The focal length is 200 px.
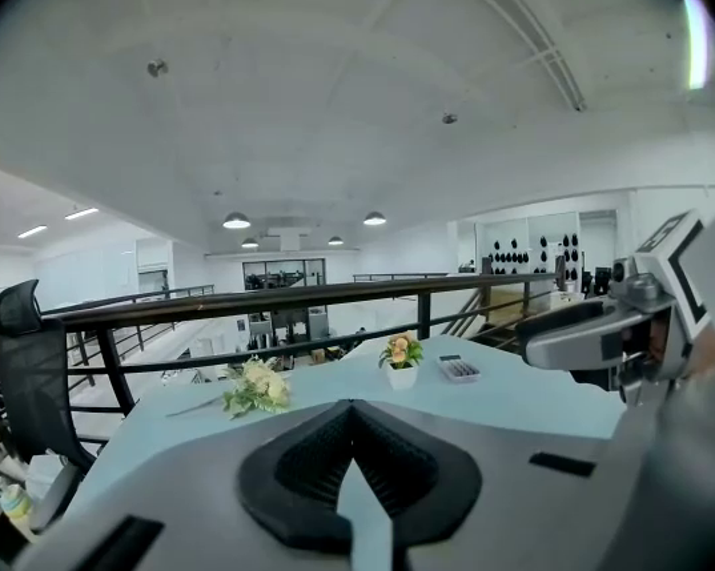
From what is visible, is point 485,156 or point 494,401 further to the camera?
point 485,156

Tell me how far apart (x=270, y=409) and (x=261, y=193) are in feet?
16.207

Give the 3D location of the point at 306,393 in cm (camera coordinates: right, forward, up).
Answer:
(-13.0, 46.9, -28.0)

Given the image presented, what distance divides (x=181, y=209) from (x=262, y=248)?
291.1 cm

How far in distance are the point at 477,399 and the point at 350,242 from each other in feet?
21.642

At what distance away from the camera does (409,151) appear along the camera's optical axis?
11.425ft

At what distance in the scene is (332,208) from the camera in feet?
18.124

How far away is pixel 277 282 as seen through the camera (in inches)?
242.93

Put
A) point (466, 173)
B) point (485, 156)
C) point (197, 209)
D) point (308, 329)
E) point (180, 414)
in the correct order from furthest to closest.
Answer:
point (308, 329), point (197, 209), point (466, 173), point (485, 156), point (180, 414)

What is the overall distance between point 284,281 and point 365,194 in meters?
3.628

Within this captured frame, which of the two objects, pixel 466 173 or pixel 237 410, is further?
pixel 466 173

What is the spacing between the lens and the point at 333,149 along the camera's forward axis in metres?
3.303

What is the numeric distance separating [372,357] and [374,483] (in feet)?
2.105

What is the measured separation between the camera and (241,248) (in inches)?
226.51

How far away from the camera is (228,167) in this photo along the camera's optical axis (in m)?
3.011

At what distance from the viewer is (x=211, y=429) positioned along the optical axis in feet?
0.988

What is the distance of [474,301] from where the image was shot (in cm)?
345.8

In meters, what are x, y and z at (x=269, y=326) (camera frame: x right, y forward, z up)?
(-3.209, 6.847, -1.497)

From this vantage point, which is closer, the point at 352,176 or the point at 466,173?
the point at 466,173

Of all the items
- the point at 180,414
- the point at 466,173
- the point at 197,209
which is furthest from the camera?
the point at 197,209

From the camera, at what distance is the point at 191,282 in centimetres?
439.8

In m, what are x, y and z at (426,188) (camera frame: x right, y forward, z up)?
(1.531, 4.129, 2.156)

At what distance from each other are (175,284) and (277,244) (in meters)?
3.230
